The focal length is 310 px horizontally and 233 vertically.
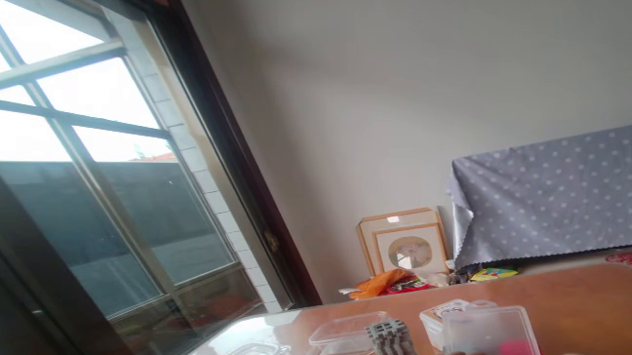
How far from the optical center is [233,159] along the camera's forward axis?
5.765 feet

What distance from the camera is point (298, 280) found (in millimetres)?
1661

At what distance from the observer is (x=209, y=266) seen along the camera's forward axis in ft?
14.443

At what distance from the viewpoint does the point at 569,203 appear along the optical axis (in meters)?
1.173

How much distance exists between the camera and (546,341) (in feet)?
1.216

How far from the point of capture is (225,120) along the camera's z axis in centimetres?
178.2

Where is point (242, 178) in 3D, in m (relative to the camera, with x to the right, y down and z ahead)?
(-0.324, 0.024, 1.748)

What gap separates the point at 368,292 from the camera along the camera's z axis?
148.0 cm

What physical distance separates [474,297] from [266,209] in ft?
4.260

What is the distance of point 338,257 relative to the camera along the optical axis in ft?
6.036

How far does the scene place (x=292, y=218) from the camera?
197.9 centimetres

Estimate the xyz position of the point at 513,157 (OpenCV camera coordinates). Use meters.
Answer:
(0.837, -0.149, 1.265)

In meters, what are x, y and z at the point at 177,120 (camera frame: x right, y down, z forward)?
(-0.574, -0.299, 1.859)
